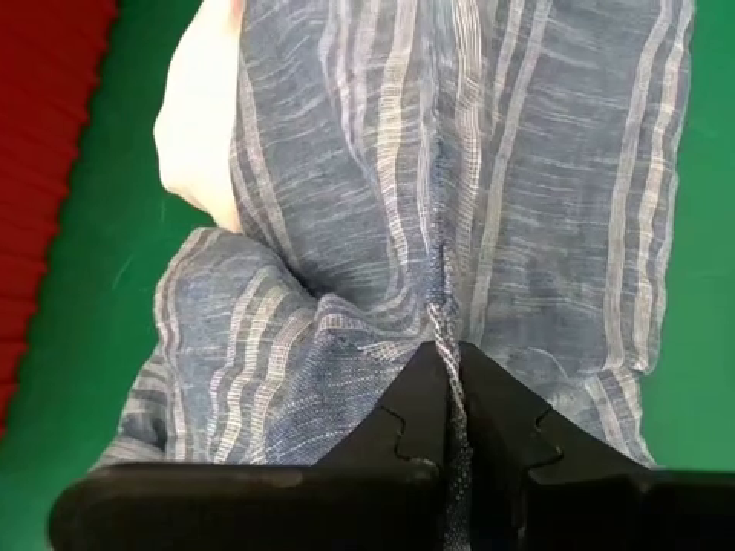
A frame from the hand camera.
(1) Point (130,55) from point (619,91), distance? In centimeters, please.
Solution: 37.6 cm
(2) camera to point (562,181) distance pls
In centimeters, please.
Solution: 28.3 cm
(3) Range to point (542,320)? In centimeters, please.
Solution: 27.1 cm
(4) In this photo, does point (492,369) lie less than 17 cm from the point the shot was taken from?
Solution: Yes
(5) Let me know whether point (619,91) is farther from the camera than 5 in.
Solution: Yes
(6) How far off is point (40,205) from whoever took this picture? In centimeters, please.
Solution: 38.7 cm
